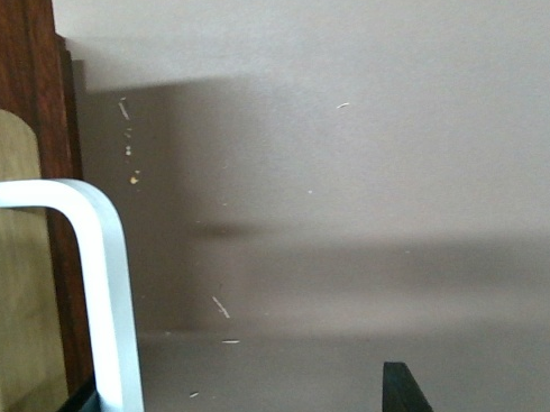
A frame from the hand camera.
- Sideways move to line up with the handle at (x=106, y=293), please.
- About 38 mm to the left.
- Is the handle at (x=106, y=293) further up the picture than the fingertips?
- Yes.
